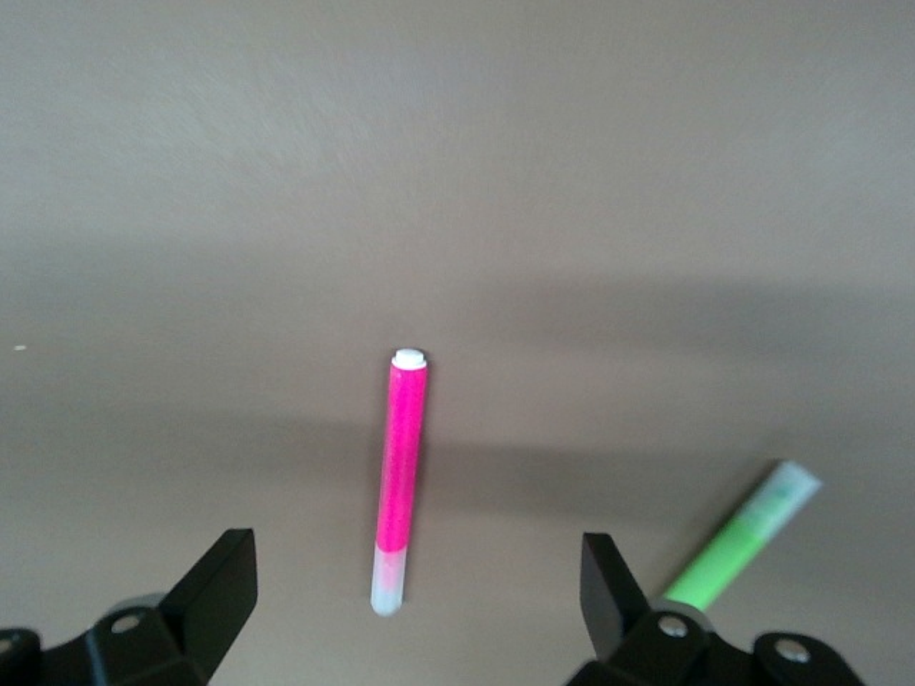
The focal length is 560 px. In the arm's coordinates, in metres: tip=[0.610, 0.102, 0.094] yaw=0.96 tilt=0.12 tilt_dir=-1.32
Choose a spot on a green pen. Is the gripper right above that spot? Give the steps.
Green pen: at (789, 486)
Where the gripper would land: (452, 429)
Error right in the picture ≈ 0.153 m
Error up in the picture ≈ -0.023 m
Picture right, in the arm's axes = (cos(yaw), sin(yaw)) = (cos(0.96), sin(0.96)) = (0.574, 0.819)
Picture up, in the arm's axes = (-sin(yaw), cos(yaw)) = (-0.819, 0.574)
Move = error right × picture right + error up × picture up = 0.153 × (0.574, 0.819) + (-0.023) × (-0.819, 0.574) = (0.107, 0.112) m
Goal = tip + move = (0.610, 0.102) + (0.107, 0.112) = (0.717, 0.214) m
Length of the move = √(0.107² + 0.112²) = 0.155 m
Lined up (within 0.02 m)? 0.155 ≥ 0.02, so no
